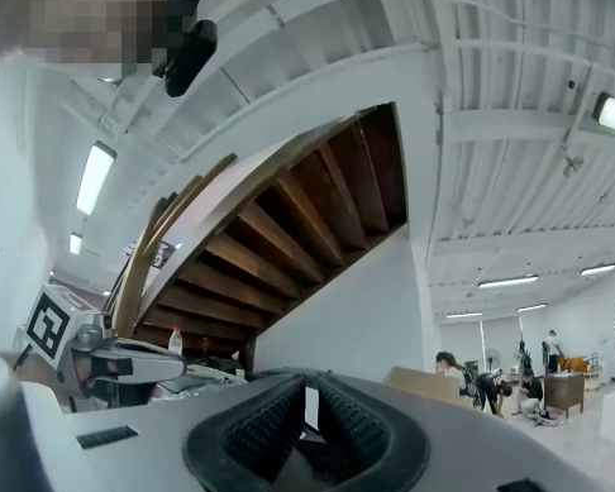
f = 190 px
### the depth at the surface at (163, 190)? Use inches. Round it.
Approx. 55 inches.

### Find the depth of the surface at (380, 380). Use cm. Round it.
Approx. 133 centimetres.

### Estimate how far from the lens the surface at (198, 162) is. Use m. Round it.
Approx. 1.19 metres.

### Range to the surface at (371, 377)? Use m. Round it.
Approx. 1.37 metres.

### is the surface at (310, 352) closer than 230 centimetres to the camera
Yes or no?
Yes.

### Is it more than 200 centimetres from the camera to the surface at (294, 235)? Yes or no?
No.

